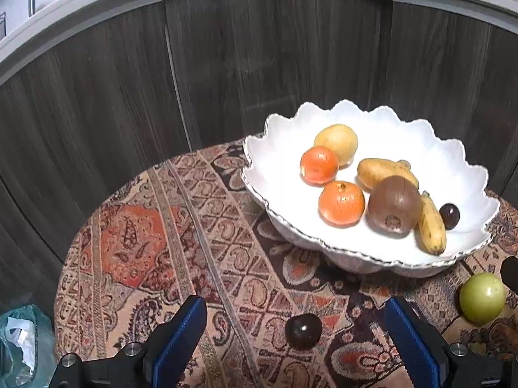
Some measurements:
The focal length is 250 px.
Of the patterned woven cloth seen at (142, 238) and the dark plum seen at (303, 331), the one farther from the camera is the patterned woven cloth.
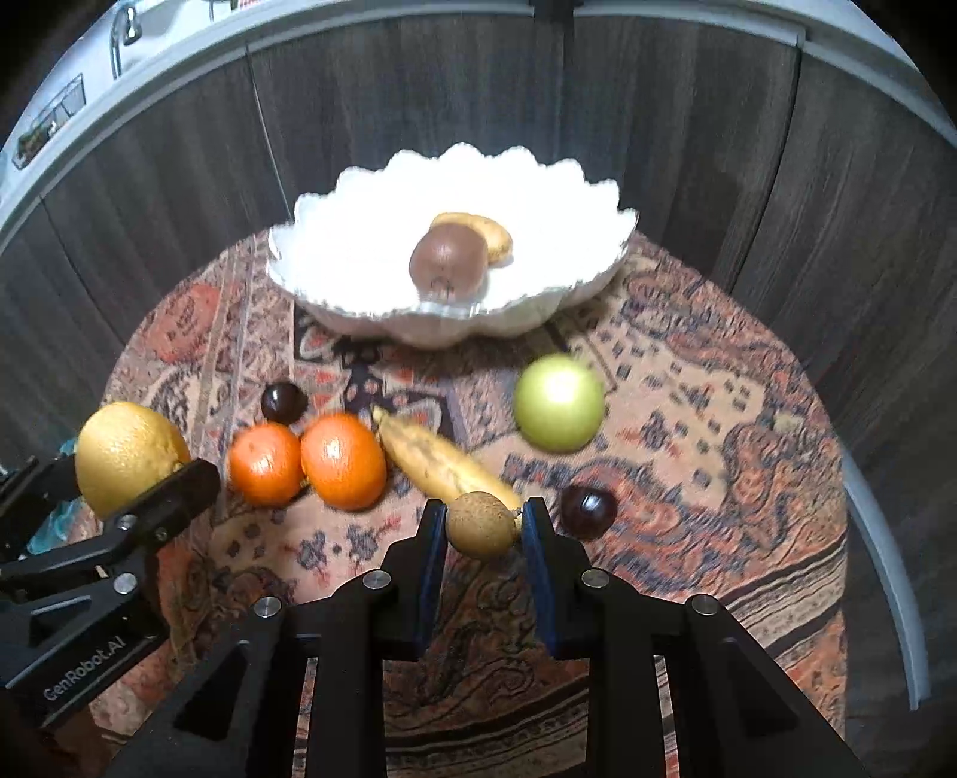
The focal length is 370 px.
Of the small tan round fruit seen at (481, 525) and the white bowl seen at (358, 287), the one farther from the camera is the white bowl.
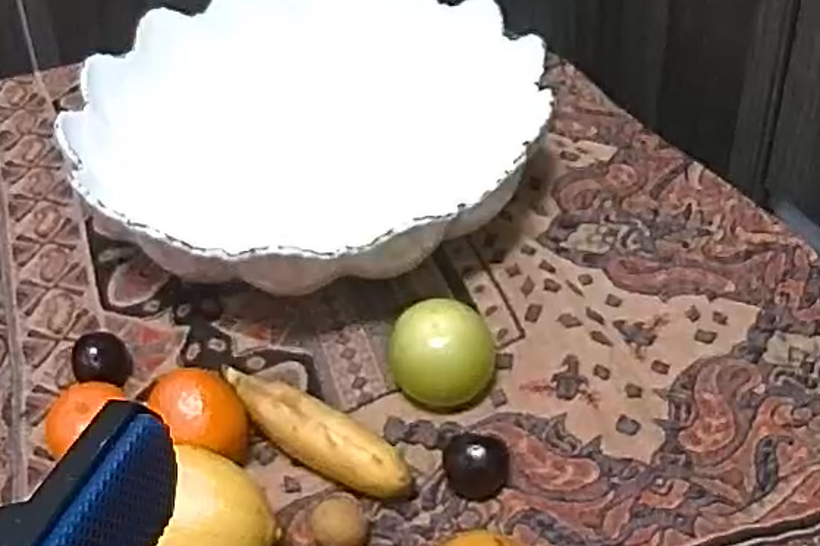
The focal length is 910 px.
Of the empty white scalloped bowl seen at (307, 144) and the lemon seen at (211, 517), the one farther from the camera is the empty white scalloped bowl.
